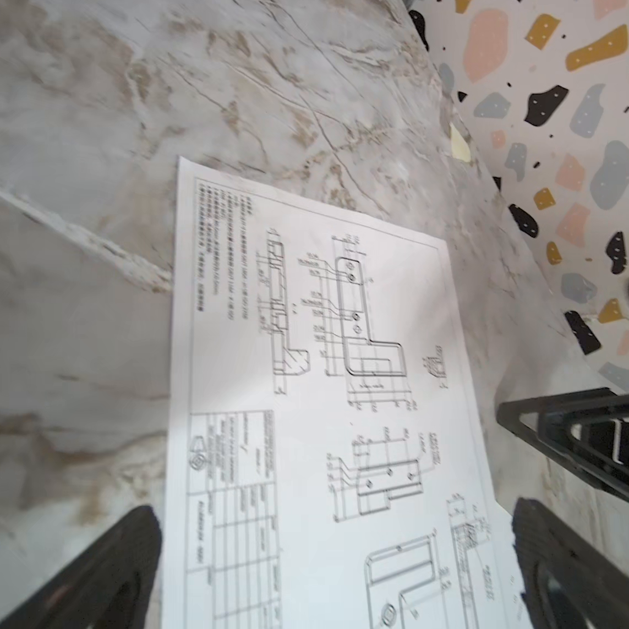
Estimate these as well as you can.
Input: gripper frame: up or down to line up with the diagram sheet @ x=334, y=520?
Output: down
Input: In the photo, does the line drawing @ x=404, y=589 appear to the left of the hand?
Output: no
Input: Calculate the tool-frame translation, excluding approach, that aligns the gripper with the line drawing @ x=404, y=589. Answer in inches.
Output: right 1.5 and down 4.7
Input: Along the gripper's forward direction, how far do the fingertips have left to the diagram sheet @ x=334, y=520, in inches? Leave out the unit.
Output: 2.4
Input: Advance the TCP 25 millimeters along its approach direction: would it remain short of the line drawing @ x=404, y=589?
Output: yes
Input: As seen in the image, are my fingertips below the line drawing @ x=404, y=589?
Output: no
